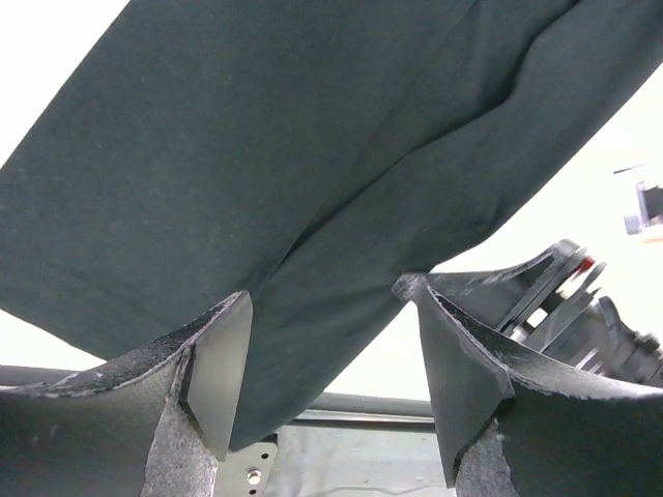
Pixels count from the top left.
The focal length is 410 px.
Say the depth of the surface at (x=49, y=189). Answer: Roughly 9.2 in from the viewpoint.
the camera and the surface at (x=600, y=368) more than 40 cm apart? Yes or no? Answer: no
